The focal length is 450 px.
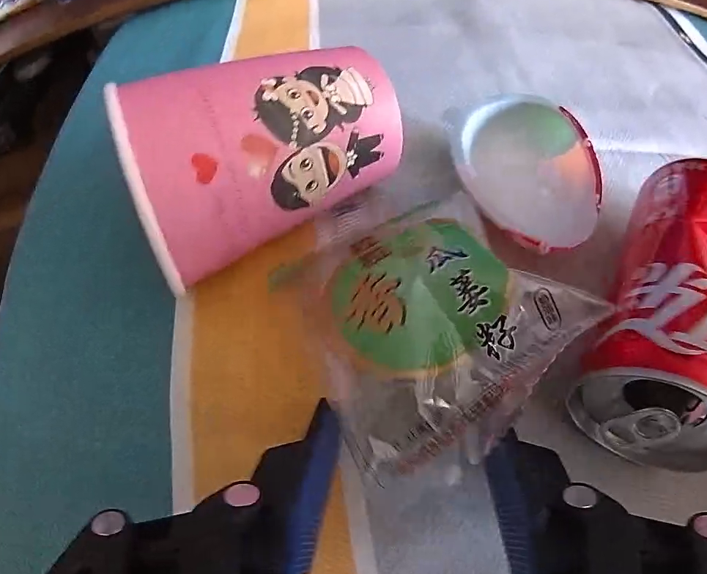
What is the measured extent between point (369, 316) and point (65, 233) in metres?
0.15

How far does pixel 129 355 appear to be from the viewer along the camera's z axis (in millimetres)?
142

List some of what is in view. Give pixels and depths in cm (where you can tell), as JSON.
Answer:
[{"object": "clear snack wrapper", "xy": [420, 315]}, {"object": "red cola can", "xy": [683, 307], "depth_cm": 9.0}, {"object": "white half-shell", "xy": [530, 168], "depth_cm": 15.6}, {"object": "pink paper cup", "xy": [250, 154], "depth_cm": 11.4}]

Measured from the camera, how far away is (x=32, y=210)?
0.18 metres

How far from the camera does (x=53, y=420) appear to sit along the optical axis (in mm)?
130

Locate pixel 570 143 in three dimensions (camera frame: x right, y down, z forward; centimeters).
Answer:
(8.2, -5.6, 15.2)

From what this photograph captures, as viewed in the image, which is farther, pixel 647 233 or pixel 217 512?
pixel 647 233

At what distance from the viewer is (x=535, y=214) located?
0.487 feet

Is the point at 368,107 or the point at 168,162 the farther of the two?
the point at 368,107

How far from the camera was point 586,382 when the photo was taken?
0.10 m

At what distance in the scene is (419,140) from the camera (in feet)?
0.62

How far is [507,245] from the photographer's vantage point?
0.523ft

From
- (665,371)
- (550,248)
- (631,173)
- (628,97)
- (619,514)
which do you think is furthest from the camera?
(628,97)

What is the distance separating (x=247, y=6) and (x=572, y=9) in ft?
0.79

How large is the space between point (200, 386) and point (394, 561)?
8.0 cm

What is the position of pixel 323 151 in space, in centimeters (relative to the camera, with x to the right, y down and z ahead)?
(-0.9, -3.9, 12.6)

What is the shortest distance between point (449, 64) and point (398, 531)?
22.6cm

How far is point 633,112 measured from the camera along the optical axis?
0.21 meters
